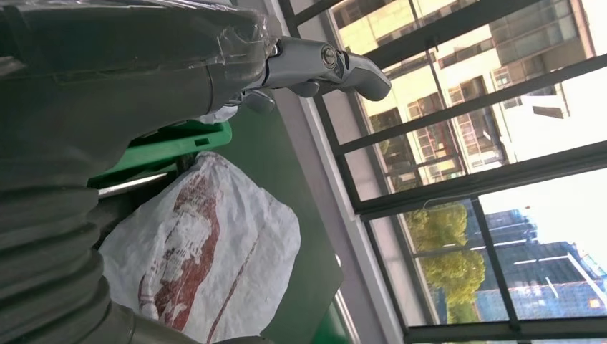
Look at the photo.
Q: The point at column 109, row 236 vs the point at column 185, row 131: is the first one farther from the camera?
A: no
